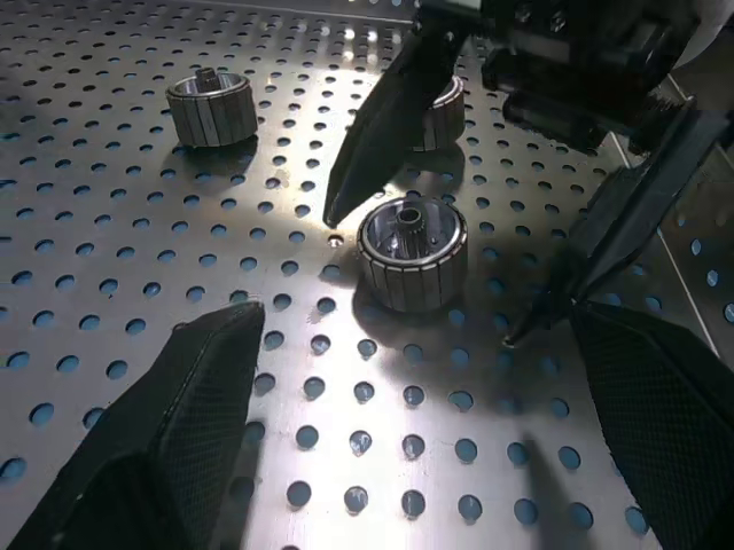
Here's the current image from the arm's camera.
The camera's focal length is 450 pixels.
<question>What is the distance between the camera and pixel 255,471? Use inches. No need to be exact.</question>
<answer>It's 5in away.</answer>
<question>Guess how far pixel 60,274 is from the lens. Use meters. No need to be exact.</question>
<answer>Somewhere near 0.16m.</answer>
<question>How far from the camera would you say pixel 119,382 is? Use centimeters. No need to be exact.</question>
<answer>Its depth is about 13cm.</answer>
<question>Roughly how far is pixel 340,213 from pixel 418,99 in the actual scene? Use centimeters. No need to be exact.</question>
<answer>Just about 5cm.</answer>
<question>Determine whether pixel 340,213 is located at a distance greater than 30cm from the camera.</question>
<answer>nope</answer>
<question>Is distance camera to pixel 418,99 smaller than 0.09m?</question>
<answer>nope</answer>
